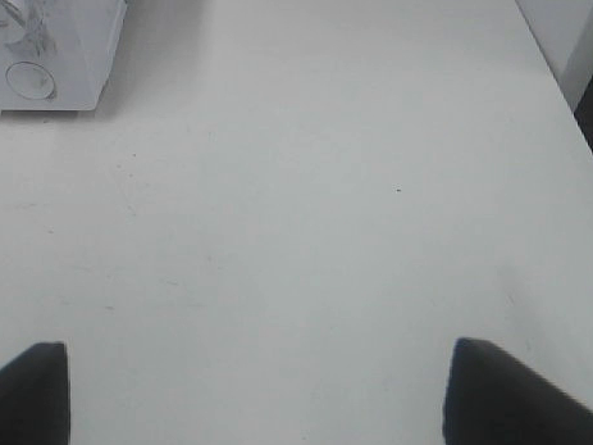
* **the spot at pixel (507, 49) depth value (inches):** 24.5
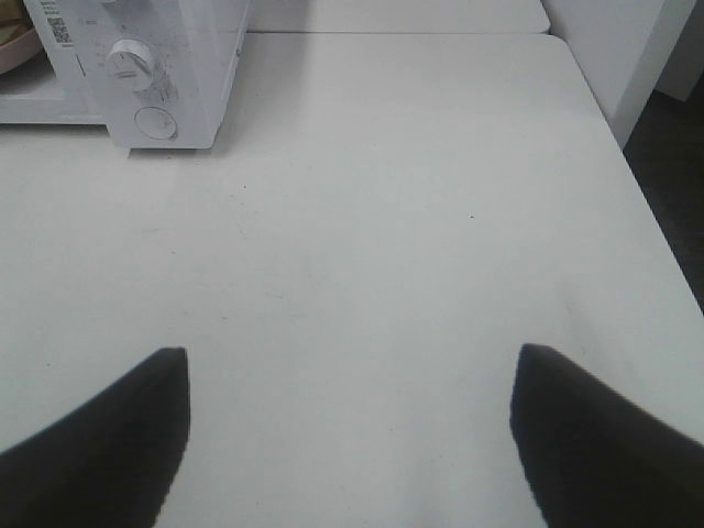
* **the spot at pixel (332, 435) depth value (inches):** 14.2
